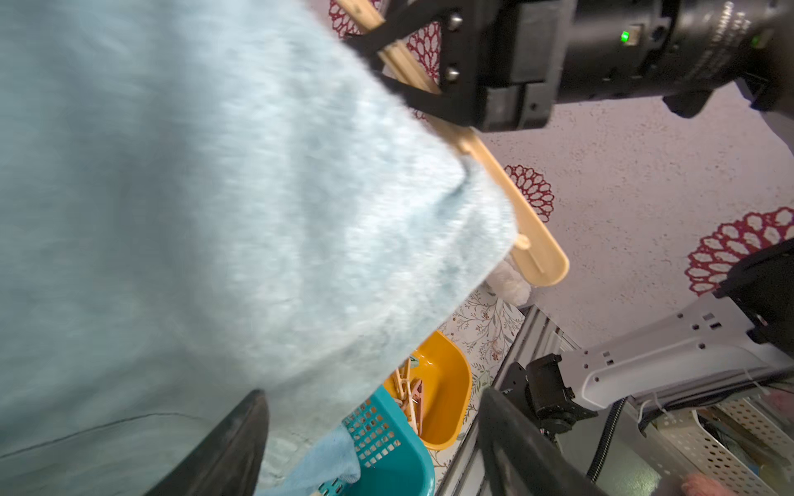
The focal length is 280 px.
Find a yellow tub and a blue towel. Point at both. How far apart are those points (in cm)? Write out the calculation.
Yellow tub: pixel (442, 369), depth: about 48.4 cm
Blue towel: pixel (246, 231), depth: about 7.5 cm
Offset in the image plane: about 25.4 cm
Depth offset = 48.4 - 7.5 = 40.9 cm
Straight-line distance = sqrt(offset in the image plane^2 + depth offset^2) = sqrt(25.4^2 + 40.9^2) = 48.1 cm
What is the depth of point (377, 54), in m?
0.147
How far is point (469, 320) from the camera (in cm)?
60.4
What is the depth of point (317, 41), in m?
0.074
